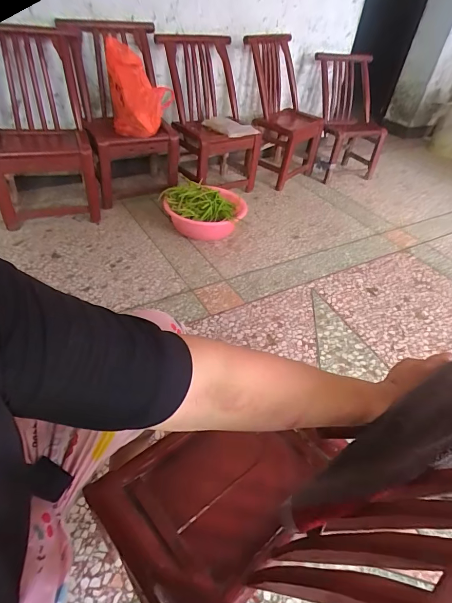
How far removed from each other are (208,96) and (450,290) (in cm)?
141.4

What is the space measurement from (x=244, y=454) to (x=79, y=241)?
1218 mm

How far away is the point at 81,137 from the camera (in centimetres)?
141.1

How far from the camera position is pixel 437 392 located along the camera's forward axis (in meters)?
0.37

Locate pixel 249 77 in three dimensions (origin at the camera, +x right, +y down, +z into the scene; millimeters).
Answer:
(126, -1211, 1909)

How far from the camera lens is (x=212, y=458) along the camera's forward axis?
1.810ft

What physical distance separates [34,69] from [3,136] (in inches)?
11.50

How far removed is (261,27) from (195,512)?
8.788 ft

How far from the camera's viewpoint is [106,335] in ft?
0.90

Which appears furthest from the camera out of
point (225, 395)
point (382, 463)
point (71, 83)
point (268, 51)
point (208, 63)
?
point (268, 51)

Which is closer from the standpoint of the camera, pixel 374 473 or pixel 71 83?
pixel 374 473

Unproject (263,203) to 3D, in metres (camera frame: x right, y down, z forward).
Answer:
(0.201, -0.528, 1.908)

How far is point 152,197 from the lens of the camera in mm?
1772

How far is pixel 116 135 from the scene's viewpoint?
1.55 meters

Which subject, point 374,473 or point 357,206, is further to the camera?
point 357,206

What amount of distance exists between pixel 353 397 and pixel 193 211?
1272 millimetres

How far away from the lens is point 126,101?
4.663ft

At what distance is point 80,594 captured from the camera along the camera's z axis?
0.66m

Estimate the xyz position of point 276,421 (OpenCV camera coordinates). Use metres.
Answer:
(0.051, 0.121, 0.358)

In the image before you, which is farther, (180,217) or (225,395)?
(180,217)

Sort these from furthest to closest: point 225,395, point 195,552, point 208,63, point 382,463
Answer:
point 208,63, point 195,552, point 382,463, point 225,395

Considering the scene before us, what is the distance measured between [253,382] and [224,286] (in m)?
1.02

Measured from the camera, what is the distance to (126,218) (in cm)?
164.3
